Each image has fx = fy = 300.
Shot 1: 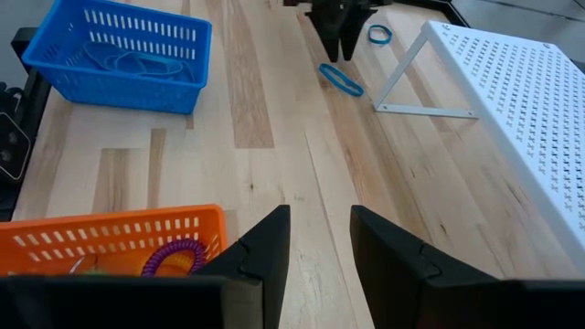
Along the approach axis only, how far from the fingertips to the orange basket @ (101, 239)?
9.0 cm
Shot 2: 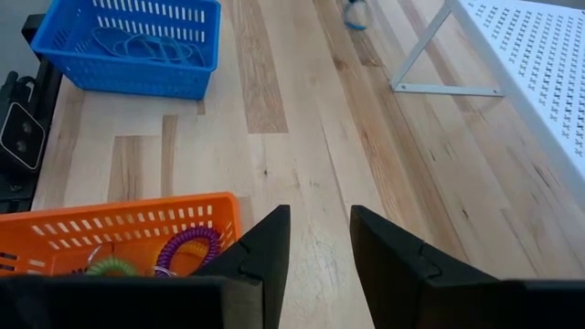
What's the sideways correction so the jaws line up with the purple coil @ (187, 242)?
left by 9.7 cm
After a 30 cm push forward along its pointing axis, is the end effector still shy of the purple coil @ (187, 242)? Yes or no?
no
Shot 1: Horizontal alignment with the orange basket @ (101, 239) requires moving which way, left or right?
left
